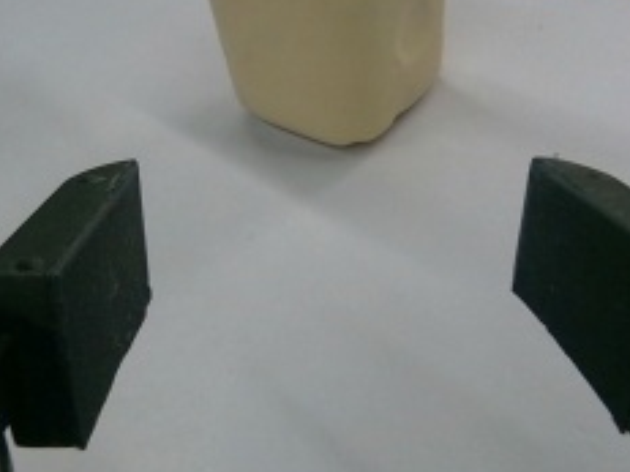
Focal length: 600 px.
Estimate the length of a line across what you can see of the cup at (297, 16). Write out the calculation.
True size ≈ 9.9 cm
Edges: (214, 16), (443, 16)
Size in pixels = 443 - 214 = 229 px
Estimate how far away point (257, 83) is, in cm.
26.6
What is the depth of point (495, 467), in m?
0.167
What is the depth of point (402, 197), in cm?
24.7
